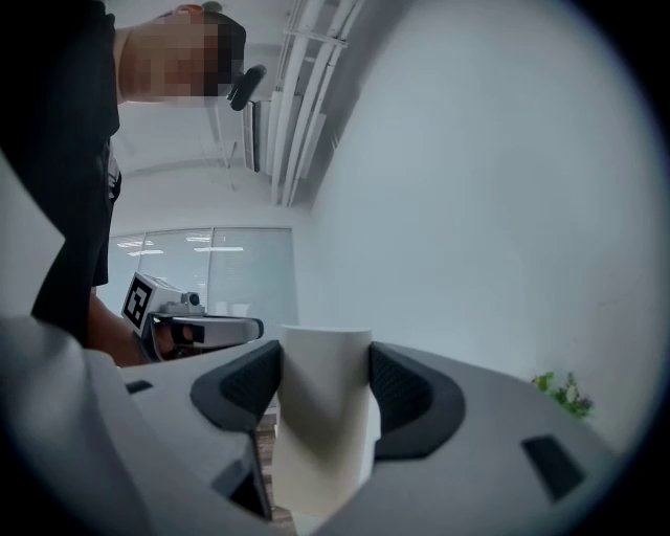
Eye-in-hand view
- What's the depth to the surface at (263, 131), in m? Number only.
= 1.25
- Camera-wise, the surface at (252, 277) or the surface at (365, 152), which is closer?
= surface at (365, 152)
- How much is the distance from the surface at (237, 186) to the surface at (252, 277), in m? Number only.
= 1.48
